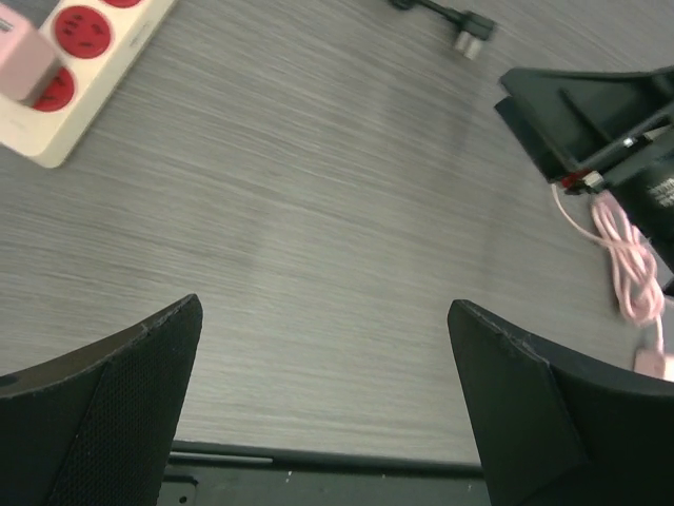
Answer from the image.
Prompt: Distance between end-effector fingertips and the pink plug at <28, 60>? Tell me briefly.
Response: The pink plug at <28, 60> is located 246 mm from the end effector's fingertips.

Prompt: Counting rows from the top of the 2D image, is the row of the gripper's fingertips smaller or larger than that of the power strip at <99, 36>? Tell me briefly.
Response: The row number is larger for the gripper's fingertips.

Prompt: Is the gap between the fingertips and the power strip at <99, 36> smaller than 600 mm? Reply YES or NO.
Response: YES.

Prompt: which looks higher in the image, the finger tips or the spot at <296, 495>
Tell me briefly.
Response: The finger tips are higher in the image.

